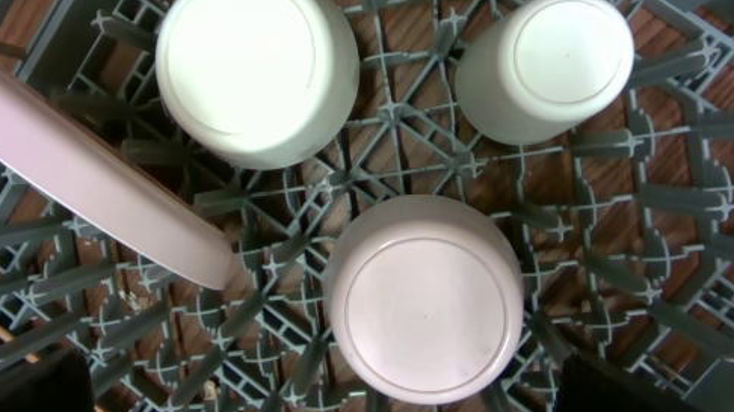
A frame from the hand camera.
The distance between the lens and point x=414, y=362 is 25.0 centimeters.
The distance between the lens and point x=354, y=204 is 34.0 centimeters.
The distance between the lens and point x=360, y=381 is 35.3 centimeters.
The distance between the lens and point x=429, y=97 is 32.7 centimeters.
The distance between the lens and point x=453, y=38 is 30.4 centimeters.
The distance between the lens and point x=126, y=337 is 30.9 centimeters.
